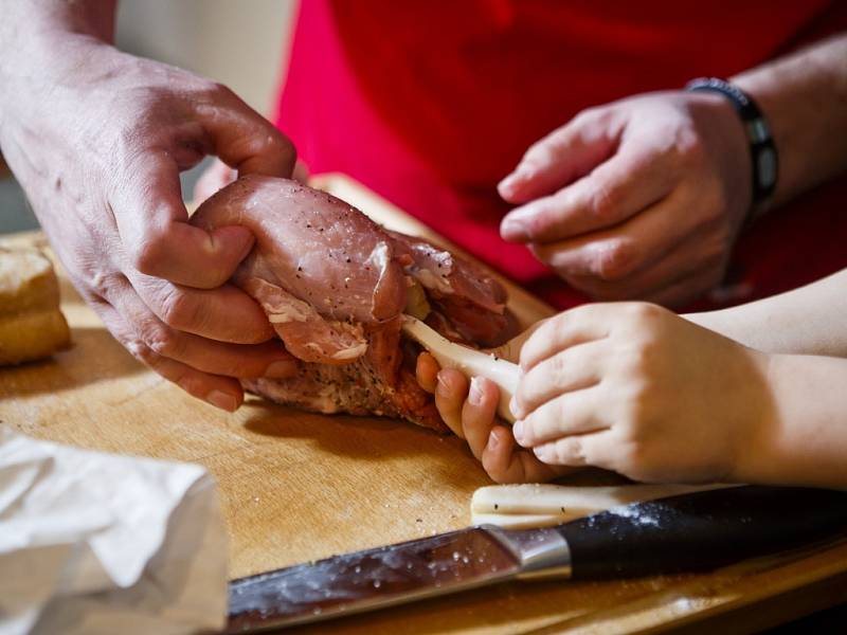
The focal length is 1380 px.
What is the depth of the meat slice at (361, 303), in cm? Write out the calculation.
Edge pixels: (203, 204), (495, 346)
True span ≈ 12.7 cm
Apparent span = sqrt((495 - 203)^2 + (346 - 204)^2) = 325 px
Distance = focal length * true span / apparent span = 1380 * 12.7 / 325 = 53.9 cm
